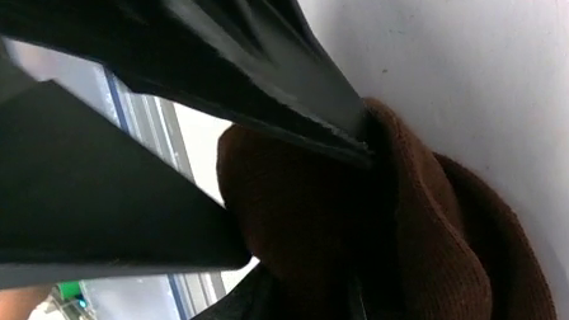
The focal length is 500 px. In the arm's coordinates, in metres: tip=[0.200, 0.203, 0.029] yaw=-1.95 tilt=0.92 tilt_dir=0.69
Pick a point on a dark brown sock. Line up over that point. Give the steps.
Dark brown sock: at (450, 272)
Where the gripper would land: (370, 241)
Offset right in the picture ≈ 0.047 m
Offset up in the picture ≈ 0.024 m, after correcting for the viewing angle (in raw pixels, the point is below the landing spot)
Picture right, in the arm's axes = (cos(yaw), sin(yaw)) = (cos(-1.95), sin(-1.95)) = (-0.370, -0.929)
Picture up, in the arm's axes = (-sin(yaw), cos(yaw)) = (0.929, -0.370)
Move = offset right × picture right + offset up × picture up = 0.047 × (-0.370, -0.929) + 0.024 × (0.929, -0.370) = (0.005, -0.053) m
Target = tip + move = (0.200, 0.203) + (0.005, -0.053) = (0.205, 0.150) m
Distance to move = √(0.005² + (-0.053)²) = 0.053 m
Lined up to begin with (within 0.02 m)? 0.053 ≥ 0.02, so no
